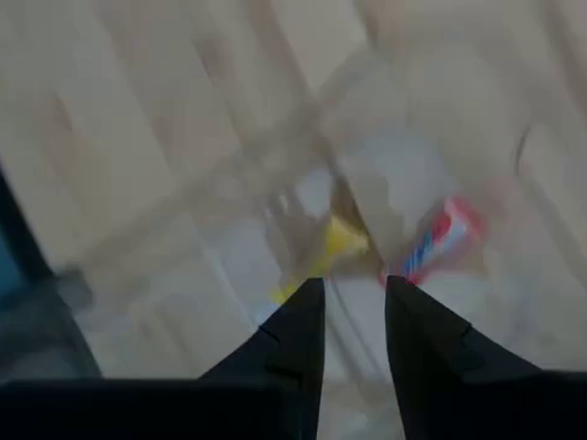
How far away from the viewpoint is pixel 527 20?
0.678 ft

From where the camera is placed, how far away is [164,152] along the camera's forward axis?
0.804 ft

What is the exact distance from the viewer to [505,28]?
0.685 feet

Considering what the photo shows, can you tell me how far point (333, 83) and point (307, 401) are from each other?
0.193m

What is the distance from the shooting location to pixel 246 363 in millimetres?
62

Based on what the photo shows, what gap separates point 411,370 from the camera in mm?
81

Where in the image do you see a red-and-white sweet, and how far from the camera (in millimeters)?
[440, 240], 209 millimeters

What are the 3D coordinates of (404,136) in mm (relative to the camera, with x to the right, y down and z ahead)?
(62, -47, 221)

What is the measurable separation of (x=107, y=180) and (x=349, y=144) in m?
0.152

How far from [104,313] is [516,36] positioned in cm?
29.3

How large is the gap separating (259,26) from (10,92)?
0.549 feet

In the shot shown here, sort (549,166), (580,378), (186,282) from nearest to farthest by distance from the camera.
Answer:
(580,378) < (549,166) < (186,282)

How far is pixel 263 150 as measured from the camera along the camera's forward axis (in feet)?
0.770

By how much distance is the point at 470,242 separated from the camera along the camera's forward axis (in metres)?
0.218

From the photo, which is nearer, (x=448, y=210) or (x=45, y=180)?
(x=448, y=210)

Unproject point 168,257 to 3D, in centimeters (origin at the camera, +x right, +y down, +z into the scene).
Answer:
(-7.7, 2.3, 24.9)

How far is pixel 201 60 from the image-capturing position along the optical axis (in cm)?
23.8

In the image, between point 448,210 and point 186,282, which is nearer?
point 448,210
